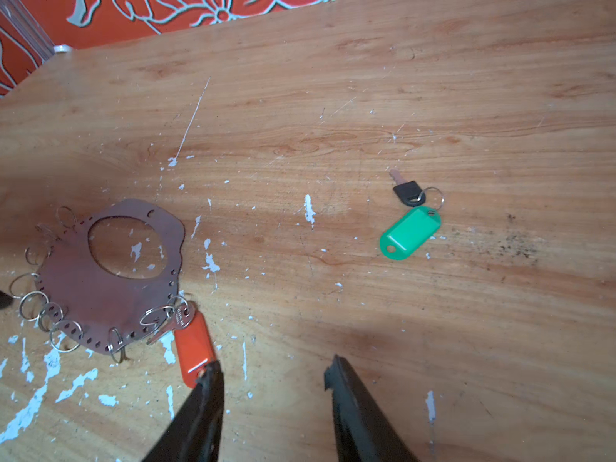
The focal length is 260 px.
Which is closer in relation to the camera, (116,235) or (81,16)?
(116,235)

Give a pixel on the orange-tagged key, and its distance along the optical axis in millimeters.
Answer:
(193, 345), 168 millimeters

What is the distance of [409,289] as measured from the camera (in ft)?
0.57

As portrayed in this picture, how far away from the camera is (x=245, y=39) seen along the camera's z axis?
42.2 cm

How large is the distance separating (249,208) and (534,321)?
201 mm

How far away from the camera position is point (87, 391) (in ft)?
0.53

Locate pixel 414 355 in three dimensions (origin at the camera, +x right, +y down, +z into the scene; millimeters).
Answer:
(59, 65, 155)

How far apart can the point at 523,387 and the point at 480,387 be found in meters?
0.02

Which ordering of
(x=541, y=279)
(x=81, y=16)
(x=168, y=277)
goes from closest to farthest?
(x=541, y=279) < (x=168, y=277) < (x=81, y=16)

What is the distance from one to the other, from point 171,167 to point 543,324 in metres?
0.33

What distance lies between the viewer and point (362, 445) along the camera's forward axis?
69 millimetres

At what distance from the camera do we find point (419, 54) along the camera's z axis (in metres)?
0.32

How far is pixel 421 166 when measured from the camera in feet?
0.74

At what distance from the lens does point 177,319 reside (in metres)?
0.18

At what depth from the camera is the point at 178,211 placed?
0.781 ft

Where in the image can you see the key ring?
(85, 275)

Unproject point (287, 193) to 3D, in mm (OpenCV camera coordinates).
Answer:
(-20, -32, 231)

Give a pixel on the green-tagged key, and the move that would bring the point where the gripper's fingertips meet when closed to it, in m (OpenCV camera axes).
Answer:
(410, 234), offset (0.081, -0.047, 0.095)

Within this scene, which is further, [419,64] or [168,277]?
[419,64]

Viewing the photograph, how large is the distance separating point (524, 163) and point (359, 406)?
22.4 centimetres
